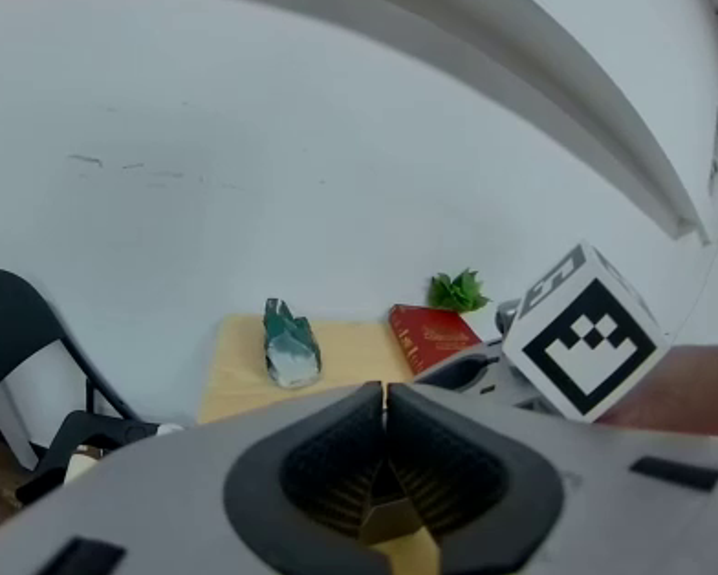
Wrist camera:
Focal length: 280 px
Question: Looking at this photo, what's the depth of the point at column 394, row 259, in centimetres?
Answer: Somewhere near 62.9 centimetres.

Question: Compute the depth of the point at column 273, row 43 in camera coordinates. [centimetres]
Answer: Close to 37.7 centimetres.

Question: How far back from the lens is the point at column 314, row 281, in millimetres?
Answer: 600 millimetres.

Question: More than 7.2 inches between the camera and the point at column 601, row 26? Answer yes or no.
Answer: Yes

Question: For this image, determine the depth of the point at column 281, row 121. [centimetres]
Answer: It's 44.6 centimetres away.

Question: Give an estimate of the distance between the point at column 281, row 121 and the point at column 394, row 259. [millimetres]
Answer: Roughly 377 millimetres in a straight line.

